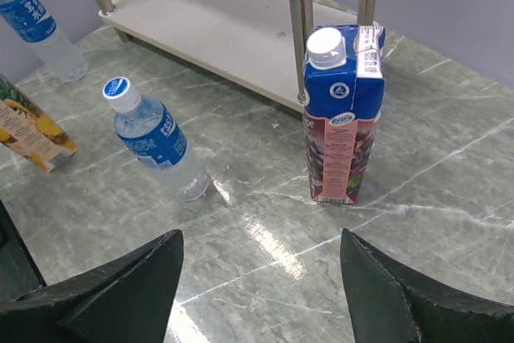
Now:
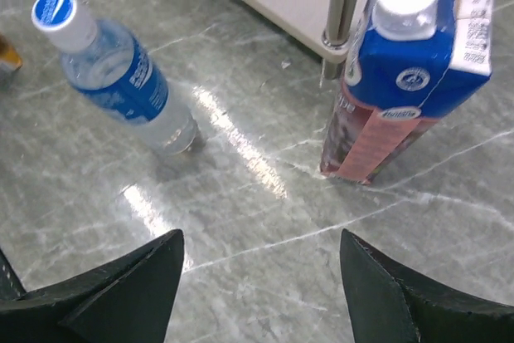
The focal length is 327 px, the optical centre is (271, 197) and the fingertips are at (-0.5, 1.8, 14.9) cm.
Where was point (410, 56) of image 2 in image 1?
[333, 75]
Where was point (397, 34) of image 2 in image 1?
[324, 66]
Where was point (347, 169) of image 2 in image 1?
[328, 186]
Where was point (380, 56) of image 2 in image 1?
[315, 78]
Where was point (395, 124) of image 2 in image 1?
[343, 128]
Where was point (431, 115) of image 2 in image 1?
[363, 117]
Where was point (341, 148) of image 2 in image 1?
[317, 164]
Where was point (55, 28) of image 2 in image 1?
[116, 97]
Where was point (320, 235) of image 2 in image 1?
[317, 249]
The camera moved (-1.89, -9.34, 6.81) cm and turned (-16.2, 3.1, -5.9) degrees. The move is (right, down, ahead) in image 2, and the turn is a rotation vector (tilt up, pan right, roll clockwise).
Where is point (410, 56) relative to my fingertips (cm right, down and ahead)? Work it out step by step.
In image 1: (333, 75)
Lens distortion: small
Without the rotation = (333, 75) rotated by (16.2, -3.1, 5.9) degrees = (343, -36)
Parallax in y = -36 - 56 = -92 px
Pixels from centre = -36 - 197 = -233 px
Depth = (focal length · move down - pixels from centre · move ahead) / parallax = (327 · (-9.34) - (-233) · 6.81) / (-92) = (-3054.18 - (-1586.73)) / (-92) = -1467.45 / (-92) = 16.0 cm
Right of the camera = (x - centre x) · depth / focal length = (410 - 271) · 16.0 / 327 = 6.8 cm
Down from the camera = (y - centre y) · depth / focal length = (56 - 197) · 16.0 / 327 = -6.9 cm
Offset = (right, down, depth) - fingertips = (6.8, -6.9, 16.0) - (-0.5, 1.8, 14.9) = (7.3, -8.7, 1.1) cm
If I closed now, would that point be between the fingertips? no
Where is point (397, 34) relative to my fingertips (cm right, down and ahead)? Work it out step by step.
In image 1: (324, 66)
Lens distortion: small
Without the rotation = (324, 66) rotated by (16.2, -3.1, 5.9) degrees = (334, -50)
Parallax in y = -50 - 34 = -84 px
Pixels from centre = -50 - 197 = -247 px
Depth = (focal length · move down - pixels from centre · move ahead) / parallax = (327 · (-9.34) - (-247) · 6.81) / (-84) = (-3054.18 - (-1682.07)) / (-84) = -1372.11 / (-84) = 16.3 cm
Right of the camera = (x - centre x) · depth / focal length = (397 - 271) · 16.3 / 327 = 6.3 cm
Down from the camera = (y - centre y) · depth / focal length = (34 - 197) · 16.3 / 327 = -8.1 cm
Offset = (right, down, depth) - fingertips = (6.3, -8.1, 16.3) - (-0.5, 1.8, 14.9) = (6.8, -9.9, 1.4) cm
If I closed now, would that point be between the fingertips? no
